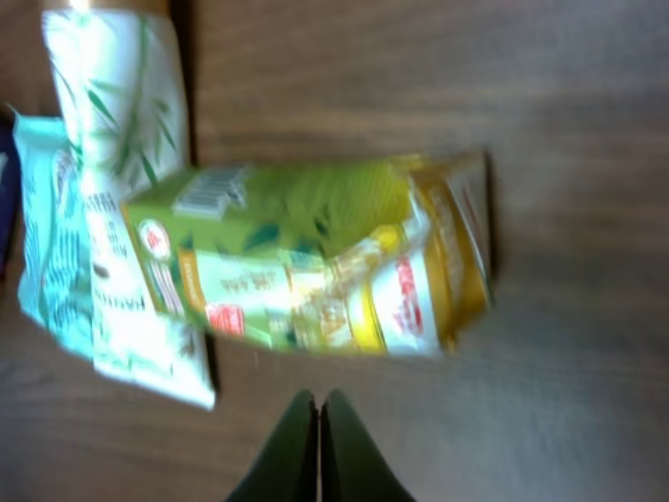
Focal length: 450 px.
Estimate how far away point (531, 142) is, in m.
0.147
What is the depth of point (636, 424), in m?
0.152
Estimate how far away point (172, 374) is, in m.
0.225
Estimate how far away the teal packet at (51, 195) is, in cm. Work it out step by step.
Real size ≈ 12.1 cm
Endpoints: (49, 118), (56, 337)
Size in the image = sqrt((56 - 49)^2 + (337 - 118)^2) = 219 px
Distance from the camera = focal length * real size / size in the image = 450 * 12.1 / 219 = 24.9 cm
